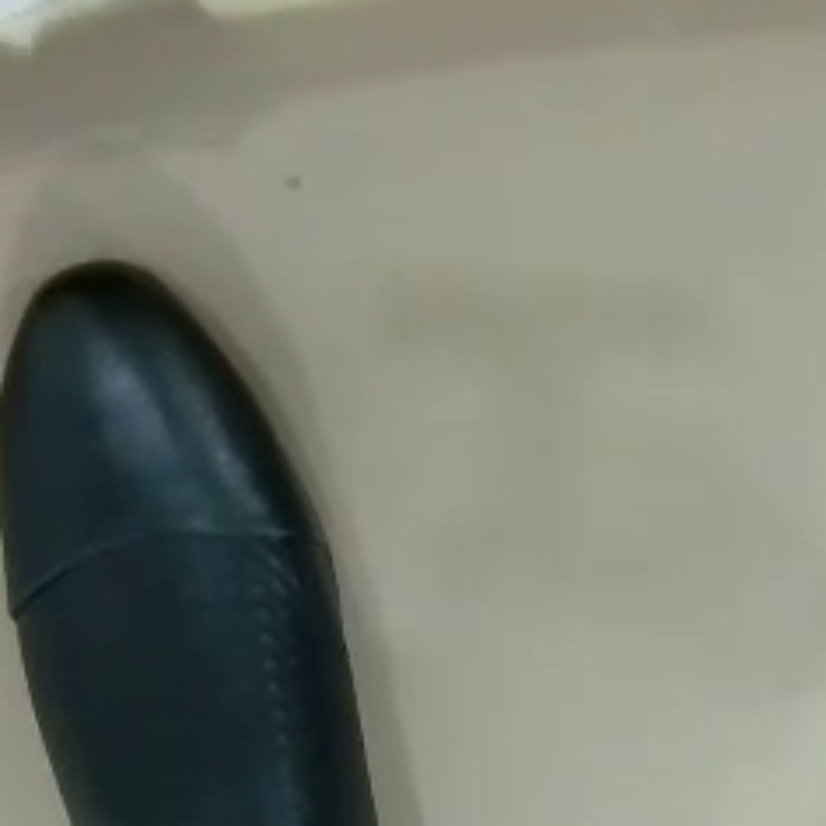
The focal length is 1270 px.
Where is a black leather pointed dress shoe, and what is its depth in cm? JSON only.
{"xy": [169, 589], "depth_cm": 28.8}
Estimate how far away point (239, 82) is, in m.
0.293
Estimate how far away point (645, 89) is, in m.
0.297
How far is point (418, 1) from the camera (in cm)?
28.7
